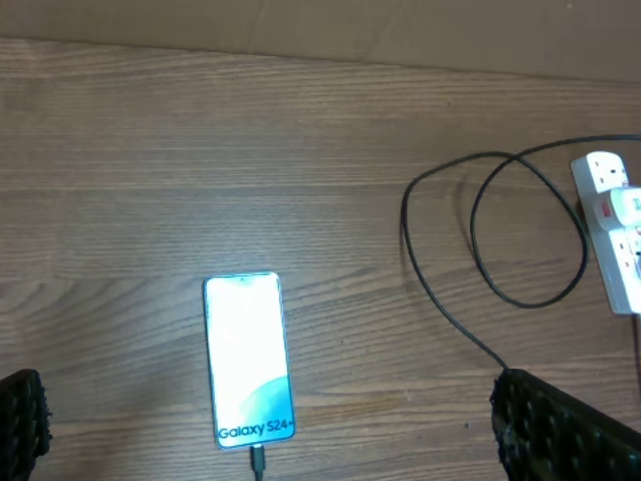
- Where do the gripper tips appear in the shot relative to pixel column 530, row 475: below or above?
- Above.
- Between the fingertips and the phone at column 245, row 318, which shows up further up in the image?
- The phone at column 245, row 318.
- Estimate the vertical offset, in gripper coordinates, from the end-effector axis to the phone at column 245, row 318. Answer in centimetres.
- 18.0 cm down.
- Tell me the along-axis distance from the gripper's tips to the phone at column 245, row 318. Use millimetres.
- Approximately 274 mm.
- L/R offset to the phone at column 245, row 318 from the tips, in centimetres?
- 1.1 cm to the left.
